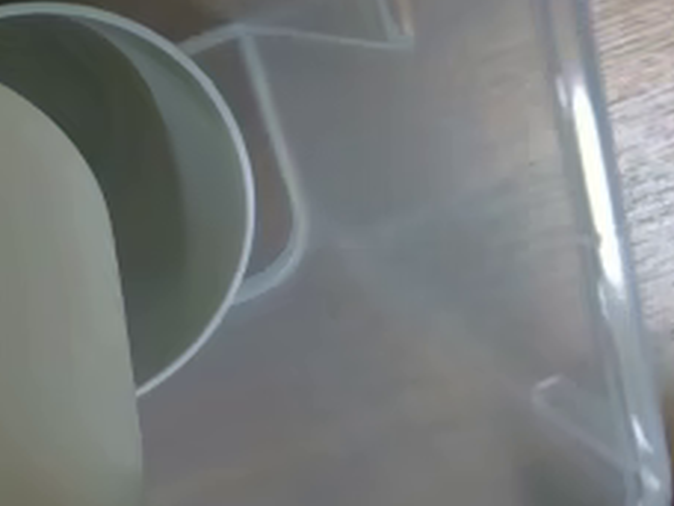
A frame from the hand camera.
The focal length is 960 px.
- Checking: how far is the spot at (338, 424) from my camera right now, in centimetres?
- 31.4 cm
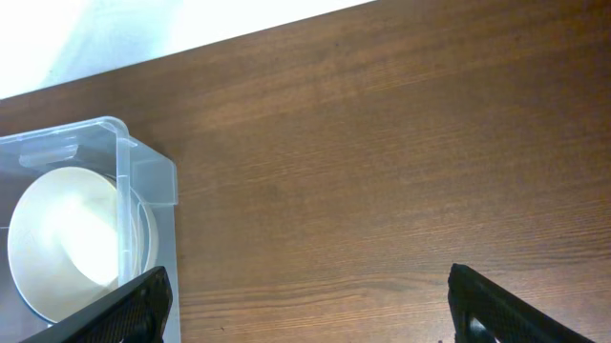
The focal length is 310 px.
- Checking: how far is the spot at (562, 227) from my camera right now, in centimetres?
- 37.8 cm
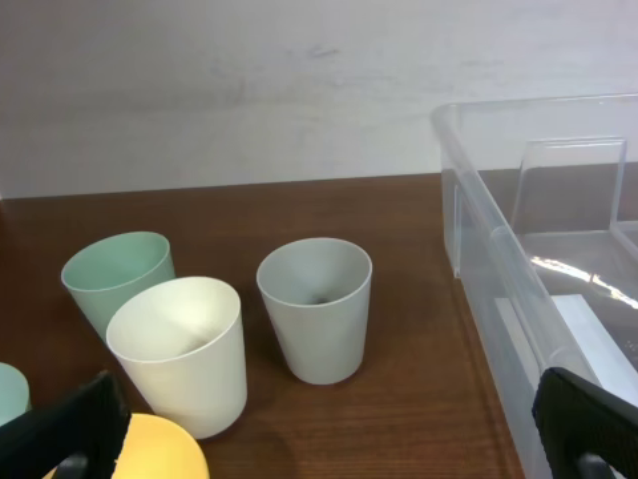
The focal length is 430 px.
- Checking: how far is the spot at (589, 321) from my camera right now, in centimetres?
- 32.5 cm
